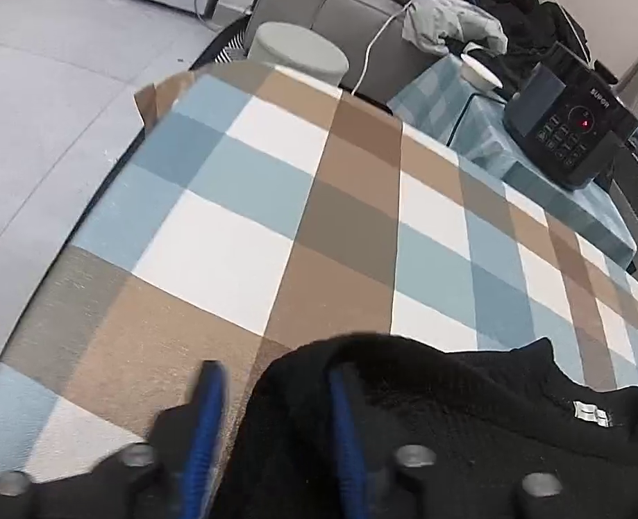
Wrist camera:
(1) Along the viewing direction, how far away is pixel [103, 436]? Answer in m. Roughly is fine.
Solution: 0.14 m.
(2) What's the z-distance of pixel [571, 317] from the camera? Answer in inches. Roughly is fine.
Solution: 14 in.
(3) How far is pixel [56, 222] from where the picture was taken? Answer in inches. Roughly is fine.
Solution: 30 in.
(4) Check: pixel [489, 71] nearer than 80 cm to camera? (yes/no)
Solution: No.
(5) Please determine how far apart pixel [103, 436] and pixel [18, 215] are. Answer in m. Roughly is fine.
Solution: 0.81 m.
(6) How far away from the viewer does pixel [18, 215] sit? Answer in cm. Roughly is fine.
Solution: 73 cm.
